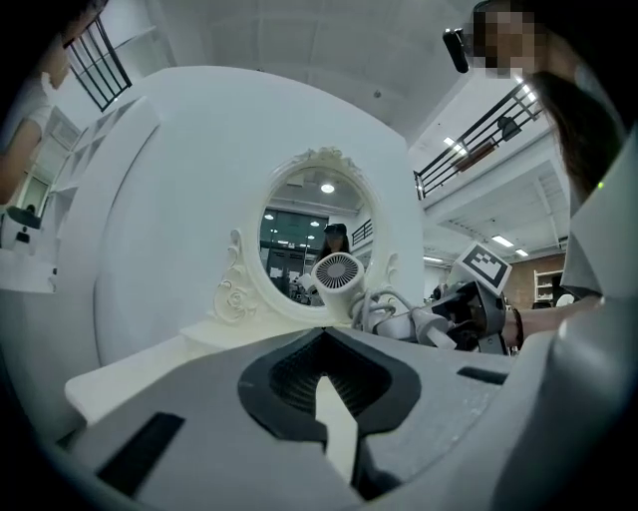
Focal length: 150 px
The dryer at (338, 274) and point (278, 320) sit about 36.5 centimetres from each other.
Subtracting the depth of the dryer at (338, 274) from that of point (213, 199) gives 30.7 centimetres.
The actual distance between point (274, 176) and point (213, 199) is close to 25.1 centimetres.
The distance separating point (253, 260) and point (323, 165) is roughly 49.2 centimetres.
When point (274, 176) and point (278, 320) are compared by camera distance, the farther is point (274, 176).
Point (323, 165) sits 60.1 centimetres from the camera.
